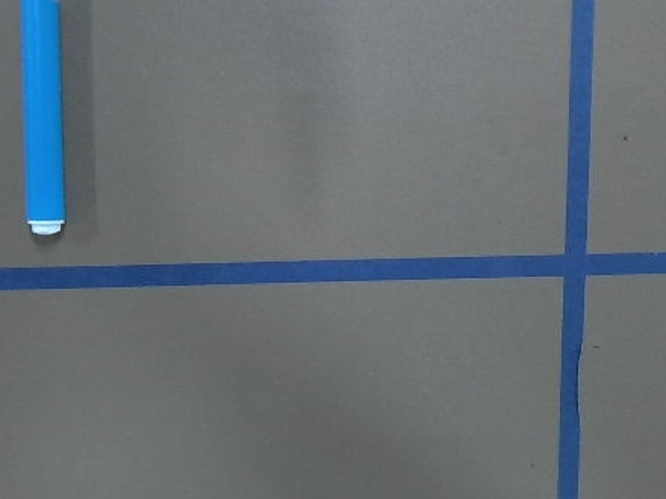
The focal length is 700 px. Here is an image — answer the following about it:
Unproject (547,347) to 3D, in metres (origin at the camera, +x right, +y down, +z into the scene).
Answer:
(0.099, 0.045, 0.328)

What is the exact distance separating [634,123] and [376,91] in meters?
0.118

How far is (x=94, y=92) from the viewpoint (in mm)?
302

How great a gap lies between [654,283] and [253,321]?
0.610 ft

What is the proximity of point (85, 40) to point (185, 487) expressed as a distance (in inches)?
8.14

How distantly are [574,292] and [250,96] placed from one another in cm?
17.2

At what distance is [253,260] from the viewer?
12.37 inches

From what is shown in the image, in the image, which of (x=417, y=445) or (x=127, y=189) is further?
(x=417, y=445)

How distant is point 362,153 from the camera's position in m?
0.313

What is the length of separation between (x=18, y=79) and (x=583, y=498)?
322 mm

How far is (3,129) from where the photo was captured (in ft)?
0.984

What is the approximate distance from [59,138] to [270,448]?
16.8 cm

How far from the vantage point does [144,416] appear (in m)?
0.318

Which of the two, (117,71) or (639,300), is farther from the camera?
(639,300)

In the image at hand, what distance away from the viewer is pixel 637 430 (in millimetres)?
335

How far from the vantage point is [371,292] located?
0.319m

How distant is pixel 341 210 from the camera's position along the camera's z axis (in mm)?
314

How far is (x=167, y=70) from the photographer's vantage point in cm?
30.3

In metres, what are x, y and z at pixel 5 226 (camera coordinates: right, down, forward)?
(-0.145, -0.010, 0.304)

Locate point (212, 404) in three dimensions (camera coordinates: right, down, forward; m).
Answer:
(-0.056, 0.072, 0.319)
